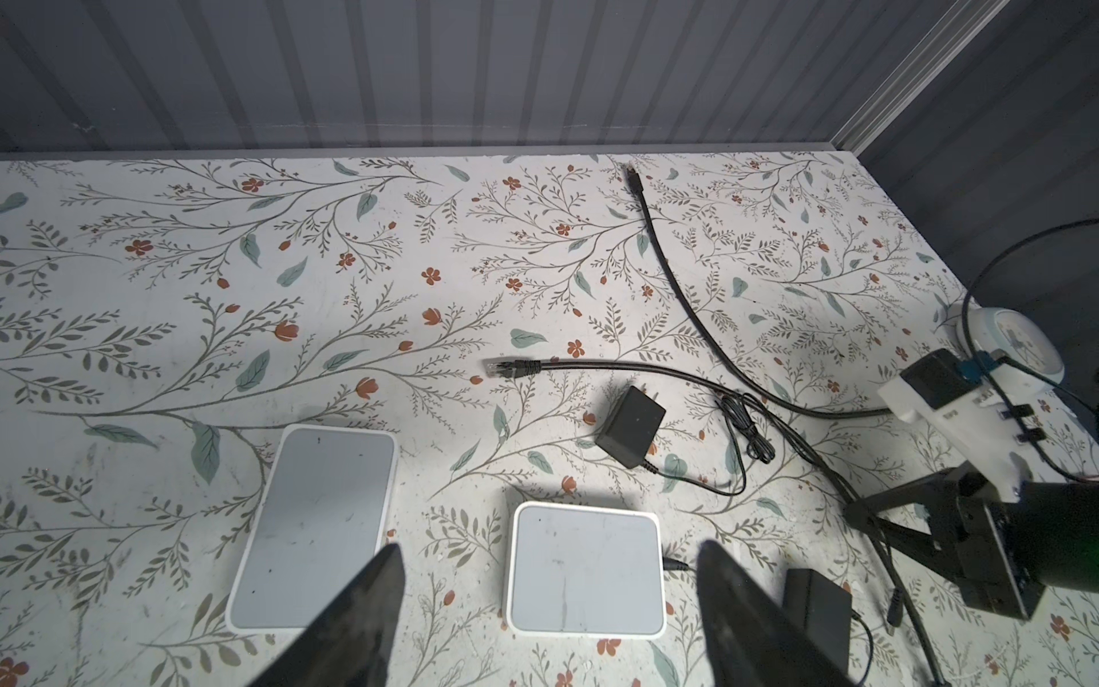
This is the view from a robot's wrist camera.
**Question:** Would pushing the smaller switch at (586, 568) toward the larger switch at (322, 524) send it rightward in this image?
**Answer:** no

**Question:** Which way does the larger switch at (322, 524) travel if it's shoved inward, toward the photo's middle, right or left?
**Answer:** right

